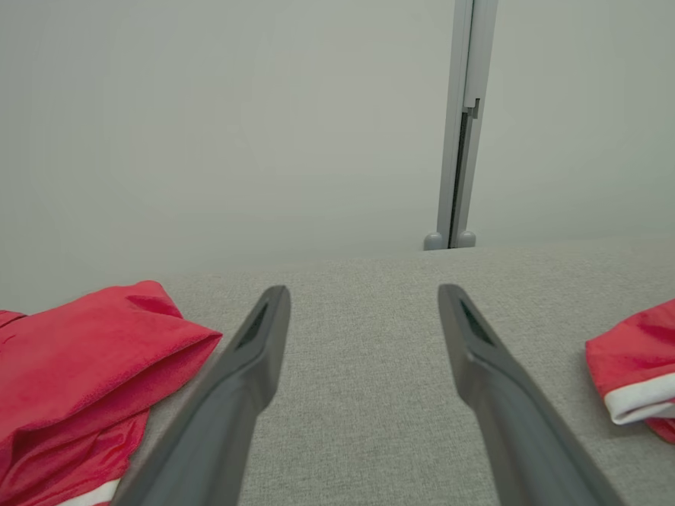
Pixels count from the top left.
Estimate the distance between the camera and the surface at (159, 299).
The surface at (159, 299) has a depth from the camera of 11.9 inches.
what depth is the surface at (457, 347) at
The camera sees the surface at (457, 347) at a depth of 3.4 inches.
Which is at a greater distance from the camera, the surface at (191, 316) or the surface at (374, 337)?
Between the surface at (374, 337) and the surface at (191, 316), the one that lies farther from the camera is the surface at (191, 316).
